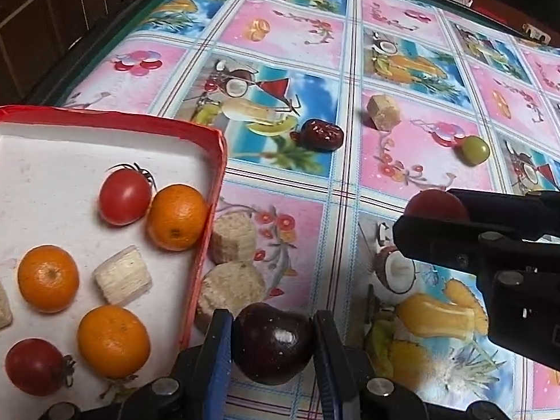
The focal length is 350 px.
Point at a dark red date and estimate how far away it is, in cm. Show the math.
Location: (323, 134)
Edge pixels: (299, 129), (342, 144)
Size in pixels = √((342 − 299)² + (144 − 129)²) = 46 px
Real size ≈ 3.2 cm
Depth = focal length × real size ÷ size in pixels = 350 × 3.2 ÷ 46 = 24.3 cm
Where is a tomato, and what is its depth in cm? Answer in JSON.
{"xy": [437, 203], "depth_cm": 14.1}
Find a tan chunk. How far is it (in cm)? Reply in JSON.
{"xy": [383, 111], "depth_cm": 25.5}
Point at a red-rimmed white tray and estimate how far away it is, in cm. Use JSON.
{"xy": [59, 161], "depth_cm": 21.2}
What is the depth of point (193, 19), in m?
0.324
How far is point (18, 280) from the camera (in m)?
0.142
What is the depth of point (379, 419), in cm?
6.9
